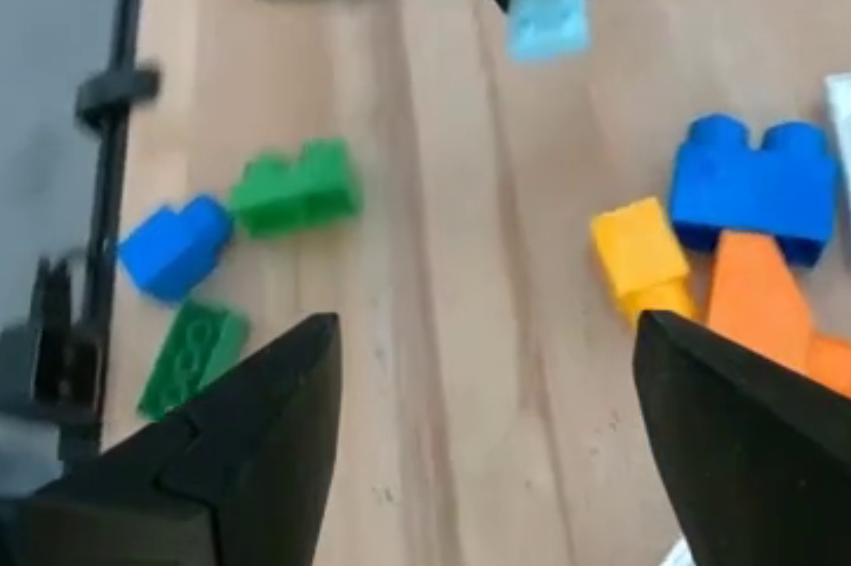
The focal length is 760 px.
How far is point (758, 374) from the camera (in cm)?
8.2
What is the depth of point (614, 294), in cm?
32.6
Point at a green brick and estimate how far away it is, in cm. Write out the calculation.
Position in the image: (297, 196)
Edges: (229, 205), (354, 174)
Size in the image = √((354 − 229)² + (205 − 174)²) = 129 px
Real size ≈ 6.6 cm
Depth = focal length × real size / size in the image = 760 × 6.6 / 129 = 38.9 cm
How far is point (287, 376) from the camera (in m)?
0.082
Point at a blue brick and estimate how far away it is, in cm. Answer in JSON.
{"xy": [762, 191], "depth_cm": 31.7}
